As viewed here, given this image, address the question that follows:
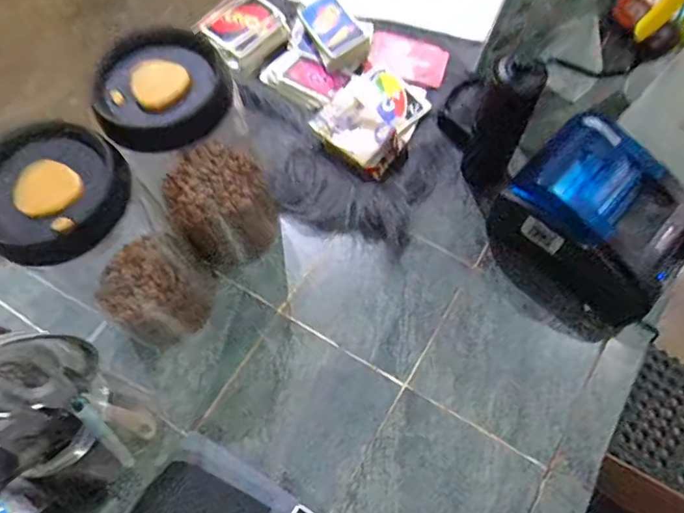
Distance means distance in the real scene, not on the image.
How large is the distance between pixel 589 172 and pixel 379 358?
265 mm

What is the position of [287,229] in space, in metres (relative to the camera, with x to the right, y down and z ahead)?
(-0.059, -0.029, 0.555)

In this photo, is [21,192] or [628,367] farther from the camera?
[628,367]

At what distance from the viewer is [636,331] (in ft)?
1.600

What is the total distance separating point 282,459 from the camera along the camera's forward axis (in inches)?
18.03

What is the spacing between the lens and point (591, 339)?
494 millimetres

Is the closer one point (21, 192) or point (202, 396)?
point (21, 192)

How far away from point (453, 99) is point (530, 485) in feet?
1.390

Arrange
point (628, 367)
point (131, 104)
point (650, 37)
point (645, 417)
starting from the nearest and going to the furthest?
1. point (131, 104)
2. point (650, 37)
3. point (628, 367)
4. point (645, 417)

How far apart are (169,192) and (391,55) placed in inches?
13.09

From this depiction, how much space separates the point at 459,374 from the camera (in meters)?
0.488

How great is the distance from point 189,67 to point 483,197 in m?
0.336

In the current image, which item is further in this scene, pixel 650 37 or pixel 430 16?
pixel 430 16

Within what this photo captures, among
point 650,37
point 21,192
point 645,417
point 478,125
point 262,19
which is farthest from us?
point 645,417

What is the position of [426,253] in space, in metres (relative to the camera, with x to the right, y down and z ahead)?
(0.092, -0.003, 0.540)

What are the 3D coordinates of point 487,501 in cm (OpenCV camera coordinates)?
(13.0, 22.0, 43.7)

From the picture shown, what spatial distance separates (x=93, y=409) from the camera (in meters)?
0.370

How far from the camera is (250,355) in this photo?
50.5cm

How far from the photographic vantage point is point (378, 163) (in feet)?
1.812

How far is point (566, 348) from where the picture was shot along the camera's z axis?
494 mm

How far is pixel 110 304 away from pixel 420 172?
343mm

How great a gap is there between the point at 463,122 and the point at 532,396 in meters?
0.308

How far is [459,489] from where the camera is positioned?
442mm
